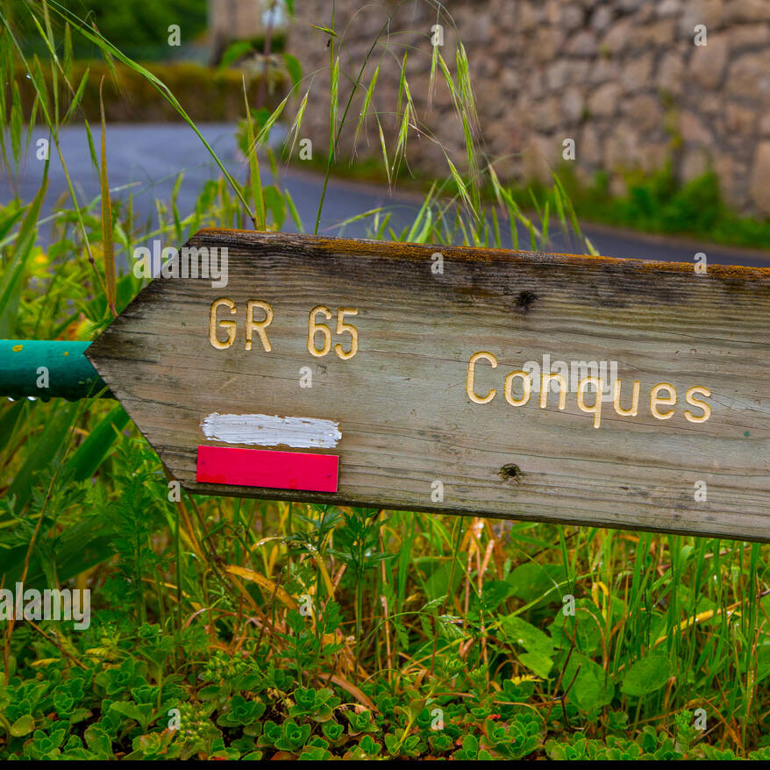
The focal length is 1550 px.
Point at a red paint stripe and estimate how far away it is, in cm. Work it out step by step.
Location: (267, 469)
Opposite edges: (198, 463), (335, 474)
Size in pixels = √((335 − 198)² + (474 − 463)²) = 137 px
Actual size ≈ 9.9 cm
Distance from the camera = focal length × actual size ÷ size in pixels = 1550 × 9.9 ÷ 137 = 112.0 cm
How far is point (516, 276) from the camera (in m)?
1.090
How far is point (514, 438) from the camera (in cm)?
109.1
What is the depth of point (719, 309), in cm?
107.5
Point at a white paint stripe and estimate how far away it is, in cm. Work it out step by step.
Location: (272, 431)
Opposite edges: (202, 425), (340, 435)
Size in pixels = √((340 − 202)² + (435 − 425)²) = 138 px
Actual size ≈ 9.9 cm
Distance from the camera = focal length × actual size ÷ size in pixels = 1550 × 9.9 ÷ 138 = 111.2 cm
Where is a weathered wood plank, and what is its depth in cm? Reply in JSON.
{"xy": [559, 455], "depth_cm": 108.8}
